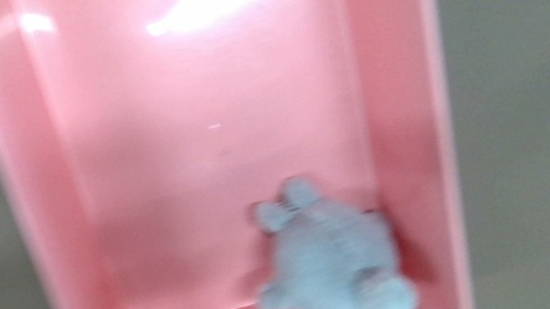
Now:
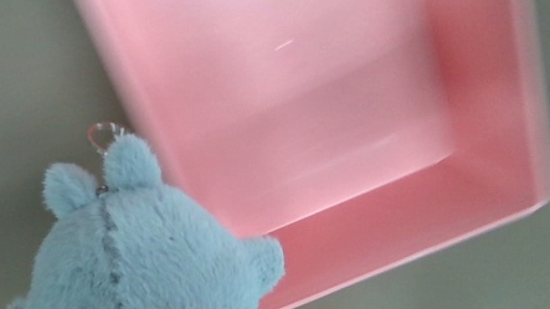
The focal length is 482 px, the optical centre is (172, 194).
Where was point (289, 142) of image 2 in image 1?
[212, 229]
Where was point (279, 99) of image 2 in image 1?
[204, 184]
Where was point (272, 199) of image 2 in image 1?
[190, 287]
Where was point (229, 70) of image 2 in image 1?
[151, 146]
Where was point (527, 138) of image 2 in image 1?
[452, 270]
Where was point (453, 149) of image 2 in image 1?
hidden
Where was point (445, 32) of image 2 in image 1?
[383, 139]
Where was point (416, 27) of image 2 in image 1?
[357, 129]
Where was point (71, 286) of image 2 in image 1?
moved
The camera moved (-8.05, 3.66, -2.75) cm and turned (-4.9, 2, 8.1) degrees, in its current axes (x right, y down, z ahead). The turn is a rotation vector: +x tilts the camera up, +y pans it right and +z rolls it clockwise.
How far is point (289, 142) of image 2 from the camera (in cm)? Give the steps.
In image 1: (212, 229)
Lens distortion: small
With the camera's turn undone = (212, 229) rotated by (4.9, -2, -8.1) degrees = (197, 183)
Parallax in x = 197 - 289 = -92 px
Pixels from centre = 197 - 172 = 25 px
Depth = (focal length * move right - pixels from centre * move ahead) / parallax = (482 * (-8.05) - 25 * (-2.75)) / (-92) = (-3880.1 - (-68.75)) / (-92) = -3811.35 / (-92) = 41.4 cm
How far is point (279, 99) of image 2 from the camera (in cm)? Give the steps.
In image 1: (204, 184)
Lens distortion: small
With the camera's turn undone = (204, 184) rotated by (4.9, -2, -8.1) degrees = (183, 140)
Parallax in x = 183 - 279 = -96 px
Pixels from centre = 183 - 172 = 11 px
Depth = (focal length * move right - pixels from centre * move ahead) / parallax = (482 * (-8.05) - 11 * (-2.75)) / (-96) = (-3880.1 - (-30.25)) / (-96) = -3849.85 / (-96) = 40.1 cm
